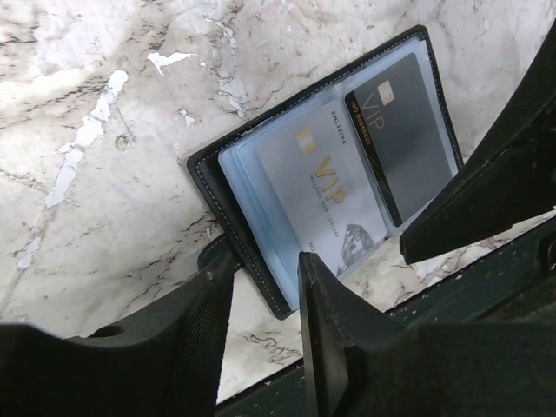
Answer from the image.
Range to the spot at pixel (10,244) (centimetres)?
15.0
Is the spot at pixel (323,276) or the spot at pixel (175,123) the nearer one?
spot at pixel (323,276)
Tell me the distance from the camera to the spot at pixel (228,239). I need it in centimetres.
18.6
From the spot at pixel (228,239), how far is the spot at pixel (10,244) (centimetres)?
8.9
